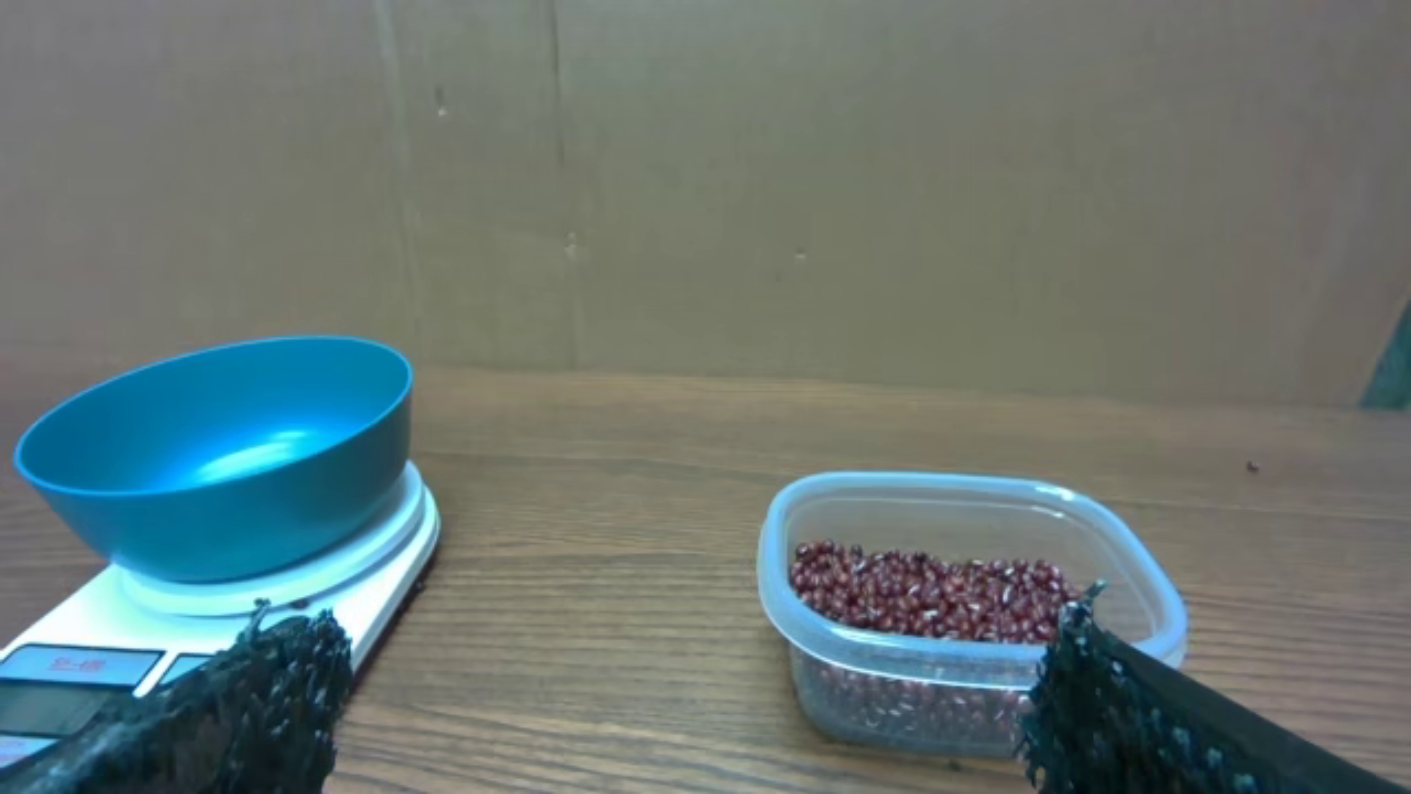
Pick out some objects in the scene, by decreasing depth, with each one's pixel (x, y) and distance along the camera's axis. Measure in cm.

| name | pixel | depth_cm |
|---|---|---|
| blue bowl | [241, 459] | 41.0 |
| white kitchen scale | [124, 631] | 32.0 |
| clear plastic container | [856, 684] | 26.4 |

